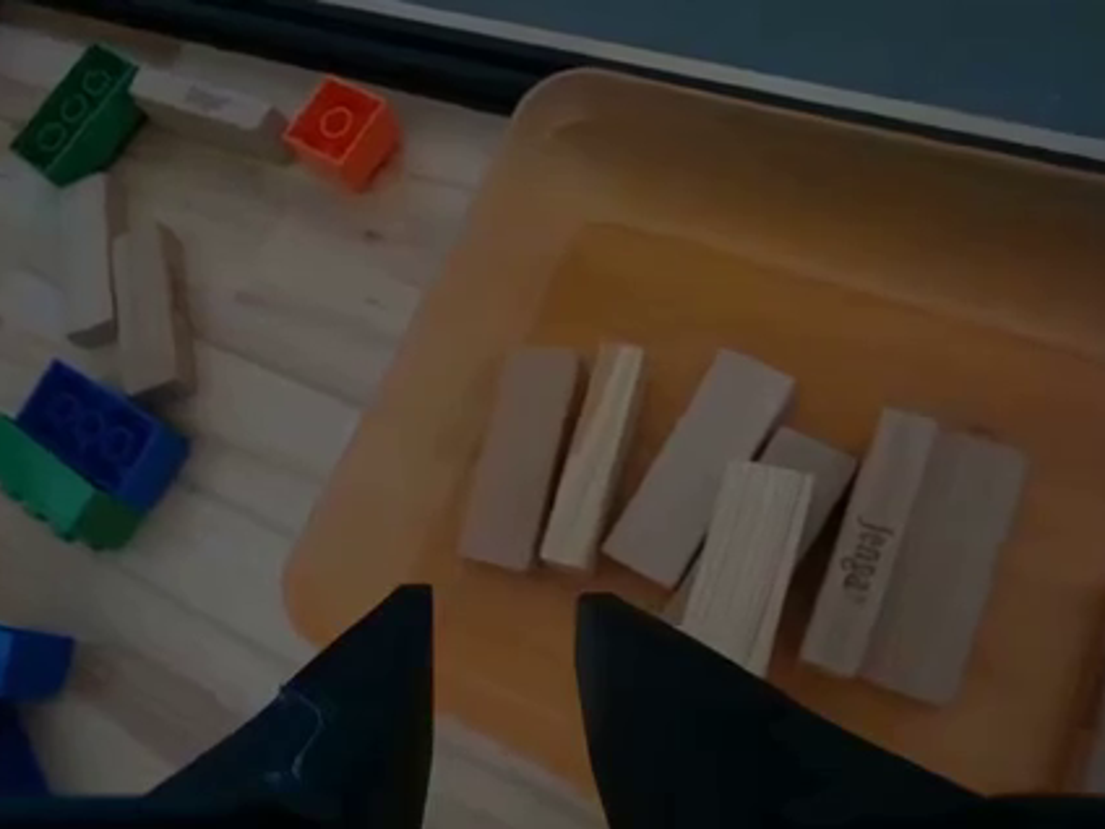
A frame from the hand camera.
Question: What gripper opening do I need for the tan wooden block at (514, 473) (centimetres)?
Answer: 2.5 centimetres

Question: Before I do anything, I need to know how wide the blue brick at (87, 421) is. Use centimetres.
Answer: 3.2 centimetres

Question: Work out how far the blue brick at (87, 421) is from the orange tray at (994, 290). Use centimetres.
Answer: 31.2 centimetres

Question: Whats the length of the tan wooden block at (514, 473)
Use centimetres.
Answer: 7.5 centimetres

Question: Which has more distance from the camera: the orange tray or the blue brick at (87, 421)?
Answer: the blue brick

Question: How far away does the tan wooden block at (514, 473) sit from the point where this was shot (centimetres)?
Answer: 27.6 centimetres

